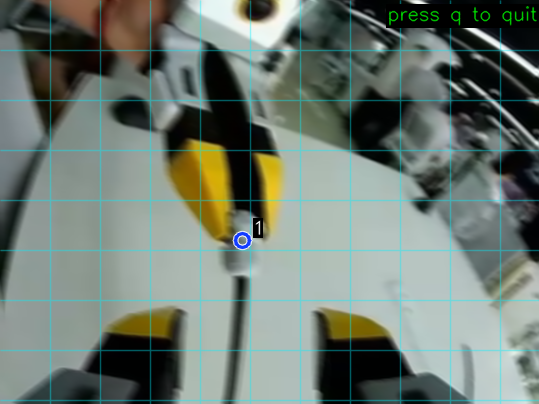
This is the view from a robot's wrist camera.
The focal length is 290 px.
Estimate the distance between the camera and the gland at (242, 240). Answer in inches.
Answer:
About 5.1 inches.
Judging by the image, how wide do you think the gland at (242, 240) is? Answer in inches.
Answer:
About 0.6 inches.
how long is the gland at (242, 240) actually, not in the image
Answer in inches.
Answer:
About 1.2 inches.
